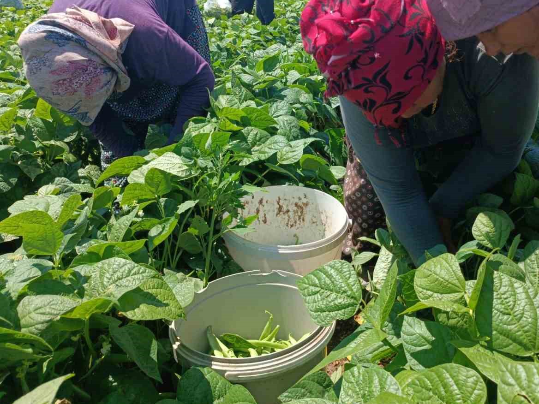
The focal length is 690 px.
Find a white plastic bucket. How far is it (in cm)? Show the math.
Pixel: (249, 323)
Edge pixels: (173, 321), (324, 347)
Apparent size = √((324 − 173)² + (347 − 321)²) = 153 px
True size ≈ 32.0 cm
Depth = focal length × true size / apparent size = 690 × 32.0 / 153 = 144.3 cm
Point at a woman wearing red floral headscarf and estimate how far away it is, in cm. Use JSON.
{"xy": [415, 94], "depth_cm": 129.1}
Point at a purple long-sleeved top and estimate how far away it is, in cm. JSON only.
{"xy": [146, 40], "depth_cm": 179.4}
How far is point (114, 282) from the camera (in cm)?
107.4
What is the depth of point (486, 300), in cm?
99.4
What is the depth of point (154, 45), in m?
1.81
